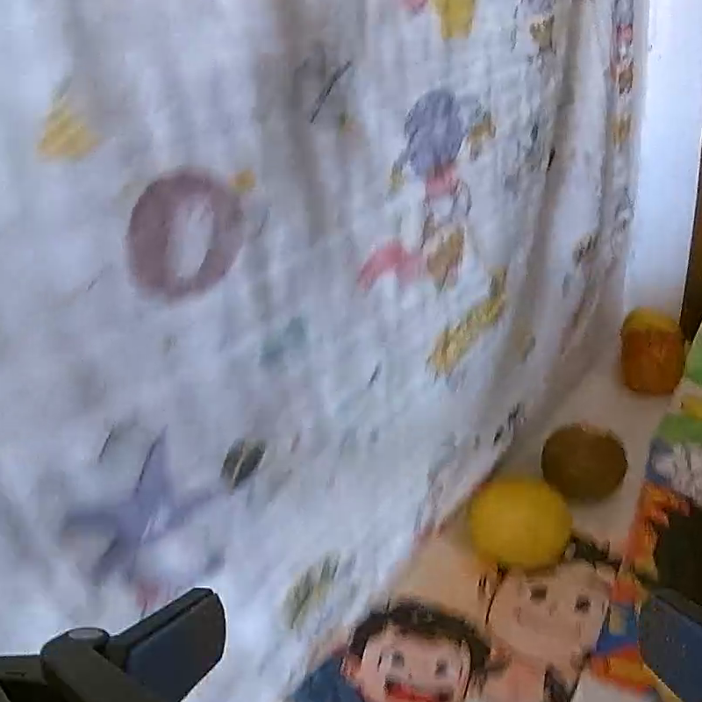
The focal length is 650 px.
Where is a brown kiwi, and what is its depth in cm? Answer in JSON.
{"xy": [583, 462], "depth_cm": 43.8}
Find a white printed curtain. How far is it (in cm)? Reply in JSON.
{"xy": [163, 179], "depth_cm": 14.2}
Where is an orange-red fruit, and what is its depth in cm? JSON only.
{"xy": [650, 358], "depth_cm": 57.3}
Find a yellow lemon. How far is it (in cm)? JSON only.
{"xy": [519, 534], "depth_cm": 37.5}
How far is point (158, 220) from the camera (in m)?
0.146
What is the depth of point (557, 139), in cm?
38.5
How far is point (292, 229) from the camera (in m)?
0.186
